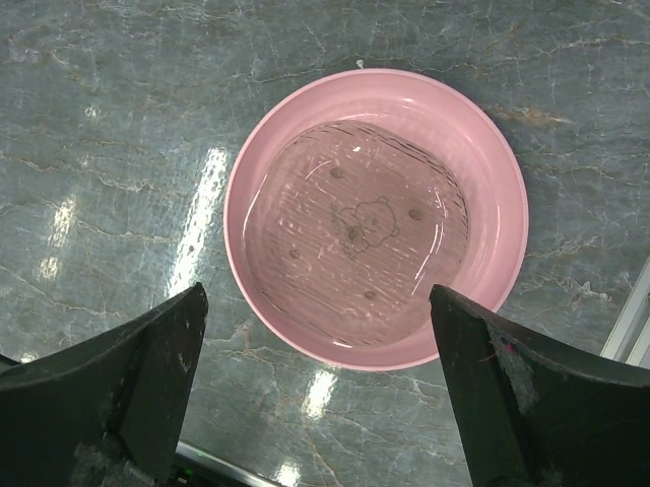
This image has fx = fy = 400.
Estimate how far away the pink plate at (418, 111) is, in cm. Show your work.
Real size: about 19.7 cm
Edge pixels: (256, 313), (492, 122)
Size in the image = sqrt((492 - 256)^2 + (313 - 122)^2) = 304 px
Depth = focal length * real size / size in the image = 400 * 19.7 / 304 = 25.9 cm
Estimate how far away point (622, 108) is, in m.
0.260
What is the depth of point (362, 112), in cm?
27.0
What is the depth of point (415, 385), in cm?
29.6
